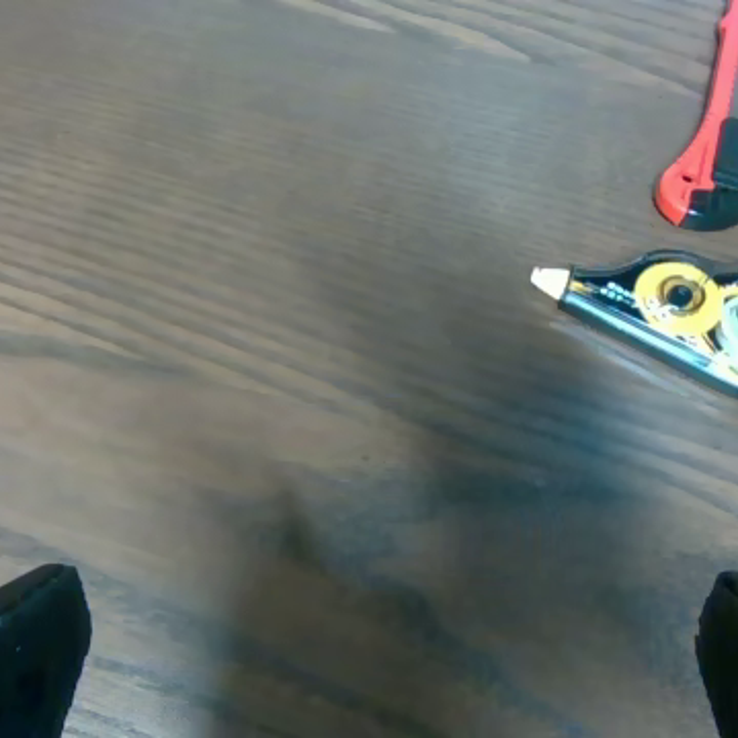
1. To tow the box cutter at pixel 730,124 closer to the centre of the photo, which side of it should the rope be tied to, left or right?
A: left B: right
A: left
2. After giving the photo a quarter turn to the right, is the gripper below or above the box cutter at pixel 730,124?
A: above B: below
A: above
